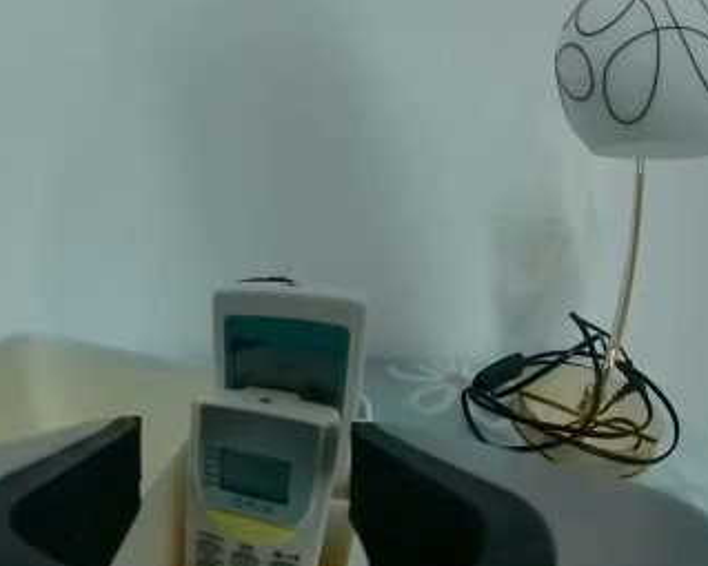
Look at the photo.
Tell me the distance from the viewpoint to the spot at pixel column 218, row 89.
Approximately 0.31 meters
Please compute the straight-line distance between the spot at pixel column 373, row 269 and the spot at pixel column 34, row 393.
Approximately 0.35 meters
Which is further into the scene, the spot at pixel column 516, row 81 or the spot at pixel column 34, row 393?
The spot at pixel column 516, row 81
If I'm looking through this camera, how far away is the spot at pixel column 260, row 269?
Approximately 0.37 meters
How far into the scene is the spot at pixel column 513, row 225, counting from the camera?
Approximately 0.41 meters
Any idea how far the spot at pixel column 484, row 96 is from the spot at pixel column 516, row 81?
Approximately 0.05 meters
